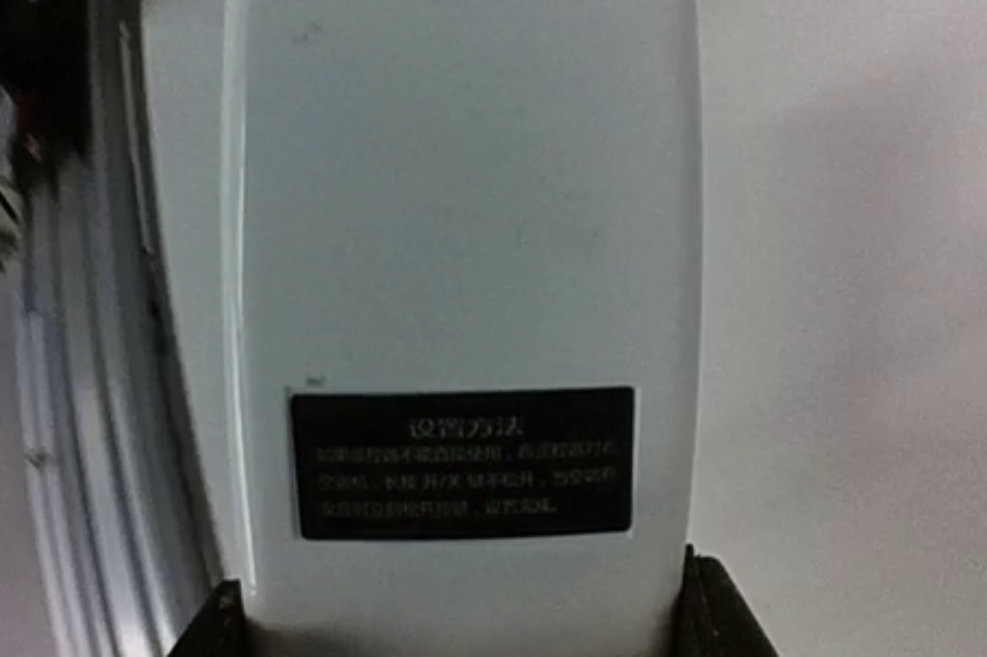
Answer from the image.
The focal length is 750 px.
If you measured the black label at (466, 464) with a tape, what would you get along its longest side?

About 3.7 centimetres, I think.

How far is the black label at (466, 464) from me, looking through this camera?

It's 7.7 centimetres away.

